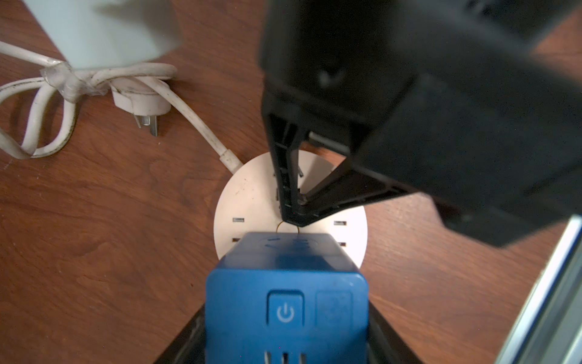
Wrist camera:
Before grasping the plug at column 285, row 284, what lateral and vertical alignment move is needed? In inches, please. Number only. Positive means left and up.
[0.0, 1.0]
